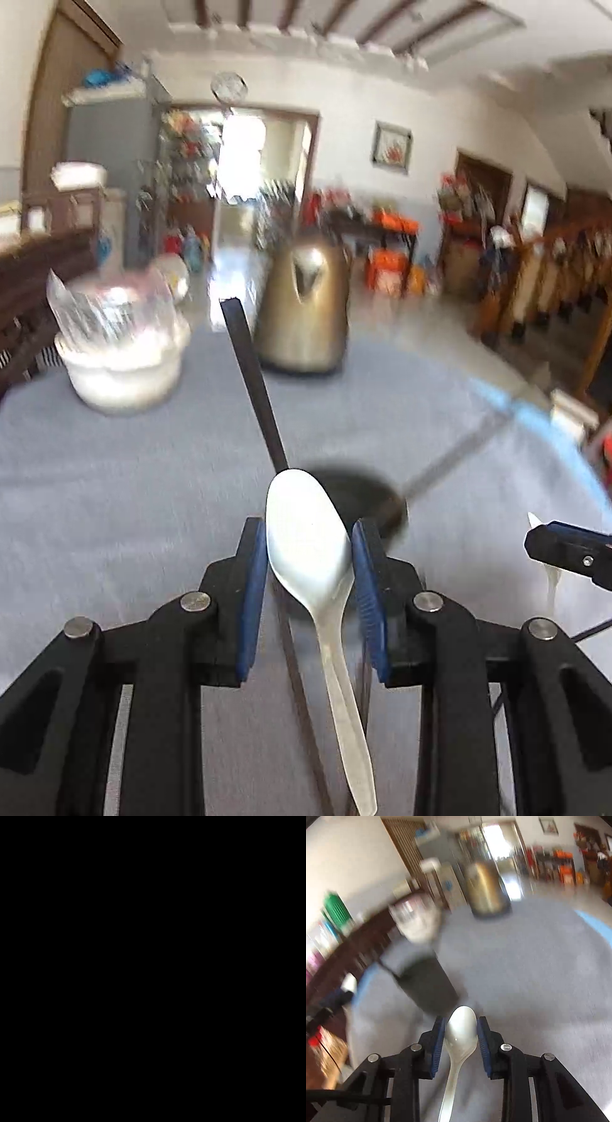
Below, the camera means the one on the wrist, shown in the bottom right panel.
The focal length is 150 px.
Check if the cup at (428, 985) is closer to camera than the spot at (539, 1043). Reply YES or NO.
NO
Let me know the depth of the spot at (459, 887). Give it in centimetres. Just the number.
227
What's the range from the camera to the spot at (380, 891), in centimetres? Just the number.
151
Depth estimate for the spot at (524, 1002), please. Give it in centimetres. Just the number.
21
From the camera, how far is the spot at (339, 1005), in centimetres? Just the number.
14
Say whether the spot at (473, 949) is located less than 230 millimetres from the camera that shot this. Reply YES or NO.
NO
